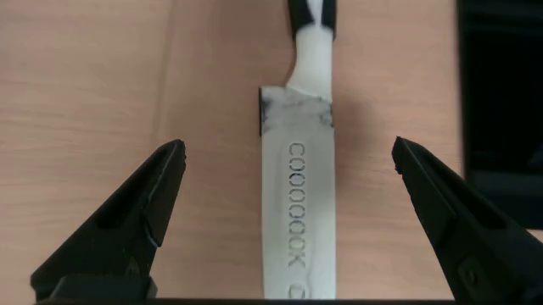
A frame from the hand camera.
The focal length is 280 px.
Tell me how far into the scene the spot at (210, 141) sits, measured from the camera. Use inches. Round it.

Around 8 in

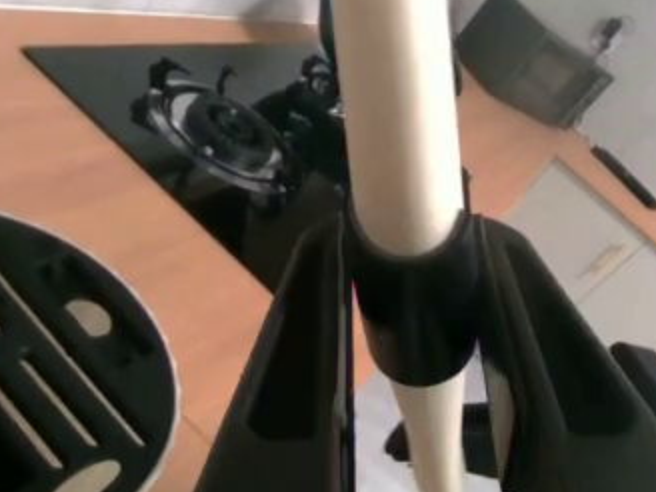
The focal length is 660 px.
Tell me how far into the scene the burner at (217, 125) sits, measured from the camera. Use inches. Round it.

Around 29 in

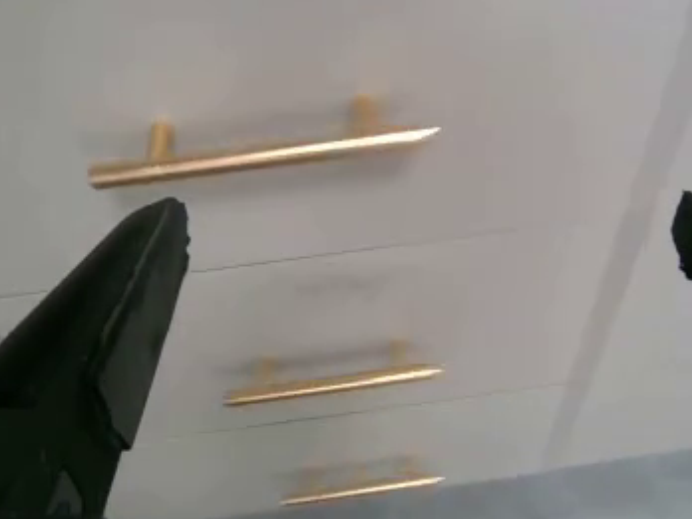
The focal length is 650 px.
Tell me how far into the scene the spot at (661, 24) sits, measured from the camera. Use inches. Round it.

Around 12 in

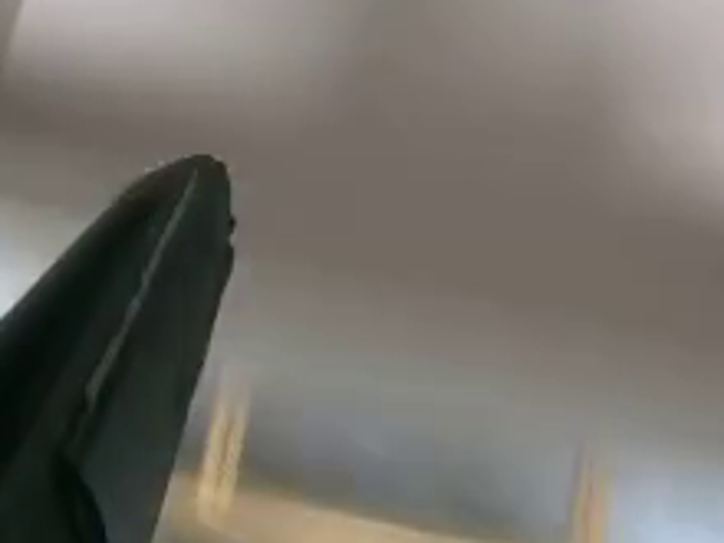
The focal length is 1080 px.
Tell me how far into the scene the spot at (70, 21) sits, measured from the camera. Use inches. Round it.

Around 16 in

